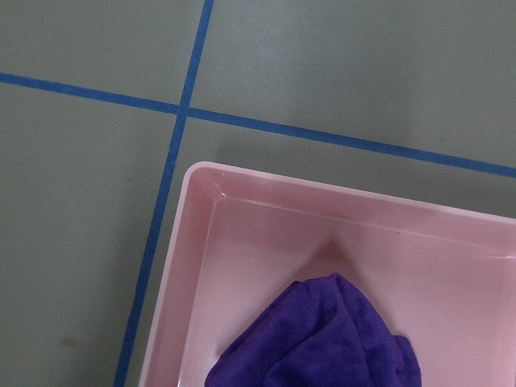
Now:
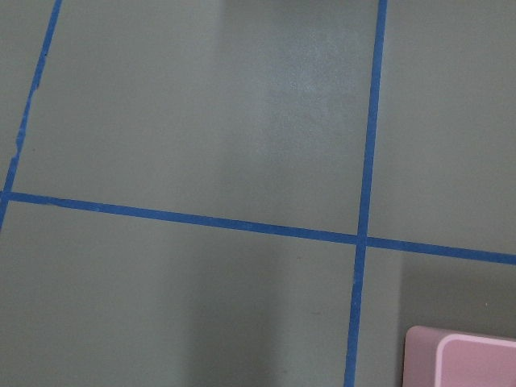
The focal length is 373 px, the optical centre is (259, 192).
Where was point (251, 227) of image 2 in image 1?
[71, 91]
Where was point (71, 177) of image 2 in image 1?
out of view
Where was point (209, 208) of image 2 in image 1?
[29, 69]
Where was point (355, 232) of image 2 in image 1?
[177, 102]
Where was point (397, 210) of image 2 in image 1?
[223, 83]
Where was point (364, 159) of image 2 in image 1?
[197, 31]
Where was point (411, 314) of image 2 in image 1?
hidden
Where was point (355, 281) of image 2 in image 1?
[170, 150]
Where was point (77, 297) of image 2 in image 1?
out of view
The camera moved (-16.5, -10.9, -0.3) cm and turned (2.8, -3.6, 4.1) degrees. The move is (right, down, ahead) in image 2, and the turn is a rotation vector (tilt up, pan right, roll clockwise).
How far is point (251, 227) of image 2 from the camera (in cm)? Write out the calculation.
In image 1: (71, 91)
Lens distortion: small
Without the rotation = (71, 91) rotated by (-2.8, 3.6, -4.1) degrees = (96, 125)
Disparity in x = 96 - 251 = -155 px
Pixels from centre = 96 - 259 = -163 px
Depth = (focal length * move right - pixels from centre * move ahead) / disparity = (373 * (-16.5) - (-163) * (-0.3)) / (-155) = (-6154.5 - 48.9) / (-155) = -6203.4 / (-155) = 40.0 cm
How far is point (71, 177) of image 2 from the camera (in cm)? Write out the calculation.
In image 1: out of view, so can't triangulate
Depth ≈ 42.6 cm
